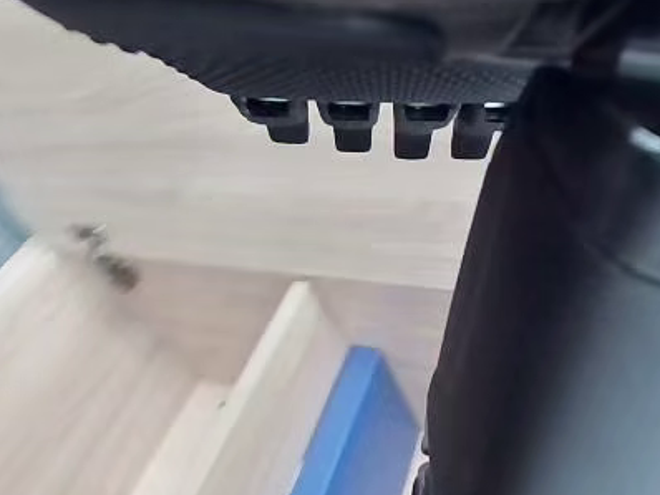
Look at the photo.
Which sits in front relative to the camera, the point at x=178, y=159 or the point at x=33, y=323?
A) the point at x=178, y=159
B) the point at x=33, y=323
A) the point at x=178, y=159
How far into the scene is the point at x=241, y=293, counting from the camera?
A) 107.9 cm
B) 52.7 cm
C) 25.8 cm
D) 12.6 cm
B) 52.7 cm
i need the depth for the point at x=378, y=187
A) 34.9 cm
B) 64.3 cm
A) 34.9 cm
What distance separates the point at x=241, y=293 from the point at x=378, y=187?
A) 23.5 cm
B) 13.4 cm
A) 23.5 cm
